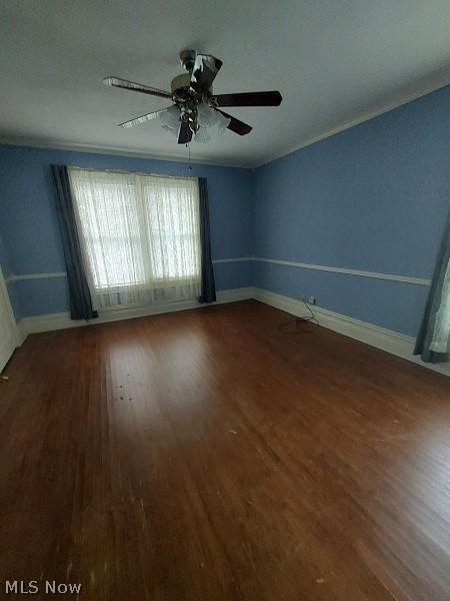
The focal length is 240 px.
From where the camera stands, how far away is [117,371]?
8.02 feet

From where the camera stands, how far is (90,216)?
337 cm

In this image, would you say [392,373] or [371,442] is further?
[392,373]

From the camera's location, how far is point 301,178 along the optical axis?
11.3ft

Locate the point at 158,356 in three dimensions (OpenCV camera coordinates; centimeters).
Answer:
(-77, 64, 272)

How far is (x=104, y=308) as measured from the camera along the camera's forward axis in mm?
3695

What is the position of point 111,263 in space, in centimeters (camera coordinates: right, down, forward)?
(-174, -56, 362)

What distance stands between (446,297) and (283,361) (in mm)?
1537

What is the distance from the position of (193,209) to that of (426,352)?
3.62m

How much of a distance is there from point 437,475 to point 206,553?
4.26 feet

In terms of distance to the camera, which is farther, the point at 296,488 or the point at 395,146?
the point at 395,146

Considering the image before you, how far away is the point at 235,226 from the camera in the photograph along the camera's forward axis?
14.7 ft

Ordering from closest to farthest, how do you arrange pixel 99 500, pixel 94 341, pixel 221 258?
pixel 99 500
pixel 94 341
pixel 221 258

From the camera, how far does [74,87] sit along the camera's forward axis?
1.95 metres

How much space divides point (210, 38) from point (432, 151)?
2.04 metres

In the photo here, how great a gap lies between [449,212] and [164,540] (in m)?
2.96

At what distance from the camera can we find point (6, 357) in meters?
2.62

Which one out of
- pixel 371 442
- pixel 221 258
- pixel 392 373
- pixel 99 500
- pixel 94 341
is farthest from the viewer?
pixel 221 258

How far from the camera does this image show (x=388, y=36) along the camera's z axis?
5.01 feet

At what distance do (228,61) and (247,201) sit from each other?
2792 millimetres

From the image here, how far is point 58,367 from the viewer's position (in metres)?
2.53

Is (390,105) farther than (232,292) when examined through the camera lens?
No

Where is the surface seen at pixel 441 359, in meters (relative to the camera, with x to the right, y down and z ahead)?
(1.99, 0.54, 2.18)
